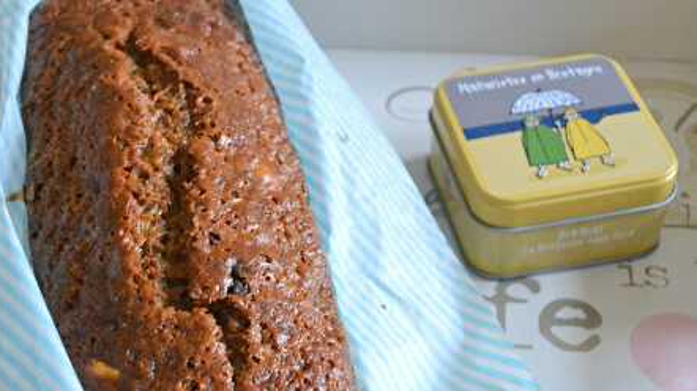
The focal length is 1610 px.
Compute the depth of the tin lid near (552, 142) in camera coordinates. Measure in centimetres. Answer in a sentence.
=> In this image, the depth of the tin lid near (552, 142) is roughly 58.4cm.
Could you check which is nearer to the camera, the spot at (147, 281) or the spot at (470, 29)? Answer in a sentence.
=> Between the spot at (147, 281) and the spot at (470, 29), the one closer to the camera is the spot at (147, 281).
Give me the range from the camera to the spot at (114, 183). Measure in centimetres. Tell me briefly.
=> The spot at (114, 183) is at a depth of 52.0cm.
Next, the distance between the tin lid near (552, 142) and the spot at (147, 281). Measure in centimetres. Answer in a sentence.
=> The distance from the tin lid near (552, 142) to the spot at (147, 281) is 16.8cm.
